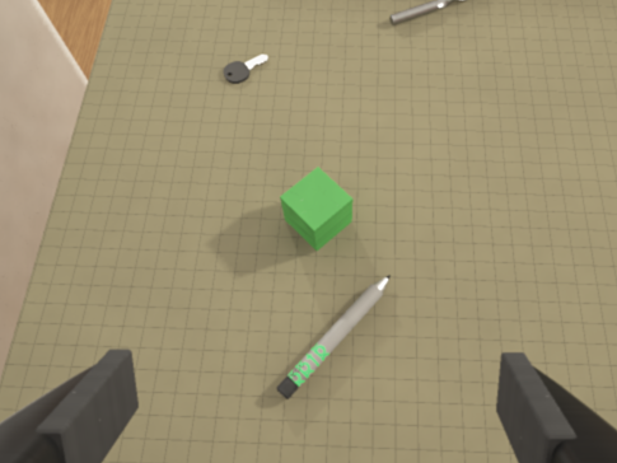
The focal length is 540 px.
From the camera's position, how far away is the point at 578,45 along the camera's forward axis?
1.475 feet

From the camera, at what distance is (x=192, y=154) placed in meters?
0.42

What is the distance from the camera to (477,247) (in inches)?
14.74

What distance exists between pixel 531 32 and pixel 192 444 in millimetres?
423

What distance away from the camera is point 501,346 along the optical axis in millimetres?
343

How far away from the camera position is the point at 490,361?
33.9 cm

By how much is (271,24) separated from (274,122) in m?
0.10

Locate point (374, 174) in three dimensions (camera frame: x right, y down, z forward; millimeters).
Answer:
(51, -43, 405)

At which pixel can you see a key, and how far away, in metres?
(242, 69), 0.452 metres

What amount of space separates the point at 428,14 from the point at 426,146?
14.0 cm

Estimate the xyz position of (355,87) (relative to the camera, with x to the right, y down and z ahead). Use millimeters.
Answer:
(39, -119, 442)

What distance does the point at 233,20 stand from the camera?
0.48m

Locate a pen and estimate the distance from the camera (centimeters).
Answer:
[331,338], 34.2 centimeters

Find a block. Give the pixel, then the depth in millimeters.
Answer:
(317, 207), 356 millimeters

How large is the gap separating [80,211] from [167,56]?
0.506 feet

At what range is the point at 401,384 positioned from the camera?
13.26 inches

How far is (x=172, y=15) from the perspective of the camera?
48.6cm
